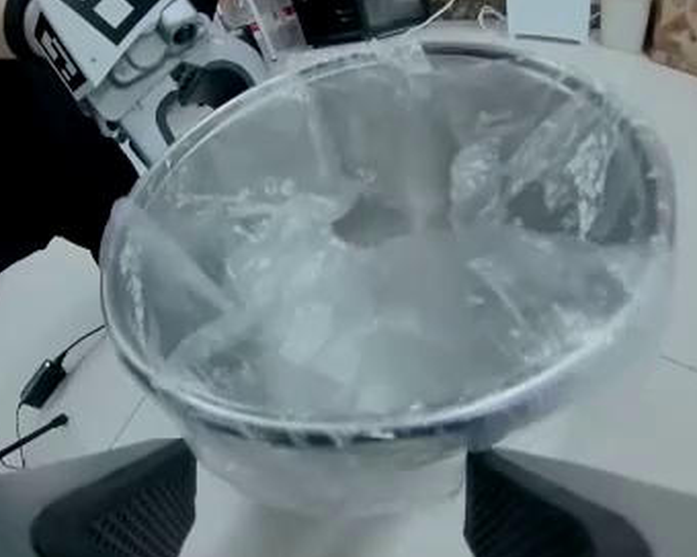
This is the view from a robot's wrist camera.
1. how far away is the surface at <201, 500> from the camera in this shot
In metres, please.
0.313 m
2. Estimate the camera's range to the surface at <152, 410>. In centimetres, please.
40.4 cm
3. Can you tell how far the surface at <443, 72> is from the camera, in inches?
7.1 in
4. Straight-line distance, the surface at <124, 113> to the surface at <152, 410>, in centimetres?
42.7 cm
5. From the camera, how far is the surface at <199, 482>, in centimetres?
32.7 cm
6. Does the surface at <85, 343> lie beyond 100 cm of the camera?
no
